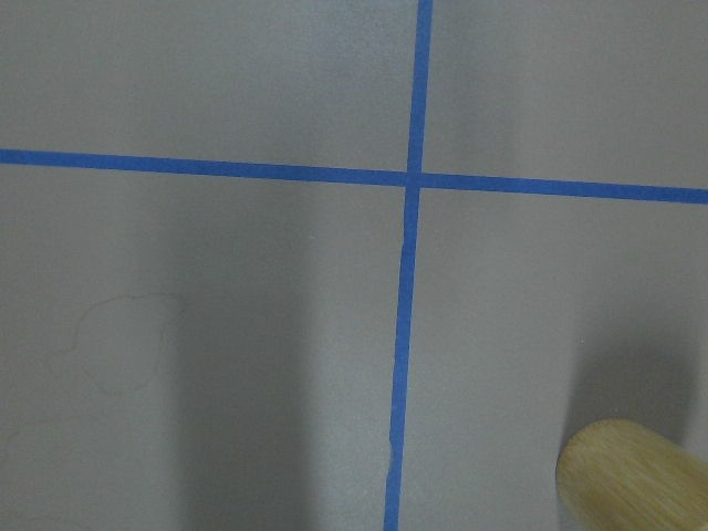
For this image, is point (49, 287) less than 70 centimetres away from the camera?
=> Yes.
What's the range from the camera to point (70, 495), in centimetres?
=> Maybe 35.8 centimetres.
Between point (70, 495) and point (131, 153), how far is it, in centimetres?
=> Looks like 24.3 centimetres.
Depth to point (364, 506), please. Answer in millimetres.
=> Somewhere near 353 millimetres.
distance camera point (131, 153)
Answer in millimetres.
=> Looks like 352 millimetres.
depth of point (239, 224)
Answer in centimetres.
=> It's roughly 35.1 centimetres from the lens.
